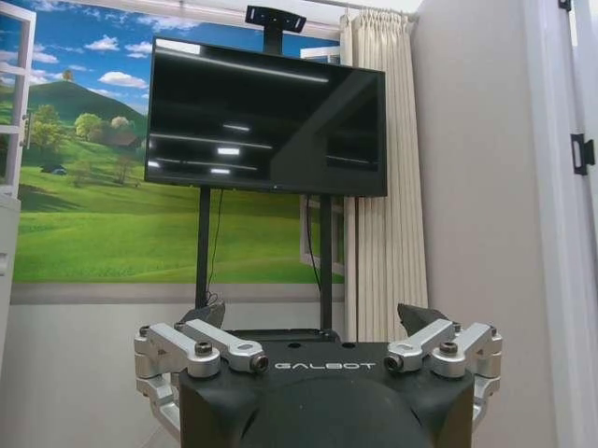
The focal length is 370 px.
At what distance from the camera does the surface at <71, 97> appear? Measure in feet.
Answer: ~5 ft
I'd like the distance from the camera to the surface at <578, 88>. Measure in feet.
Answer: ~4 ft
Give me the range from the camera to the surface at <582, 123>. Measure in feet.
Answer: ~4 ft
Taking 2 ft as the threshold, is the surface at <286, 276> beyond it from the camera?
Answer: Yes
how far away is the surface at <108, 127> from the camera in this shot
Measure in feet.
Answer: ~5 ft
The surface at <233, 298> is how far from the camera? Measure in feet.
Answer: ~5 ft
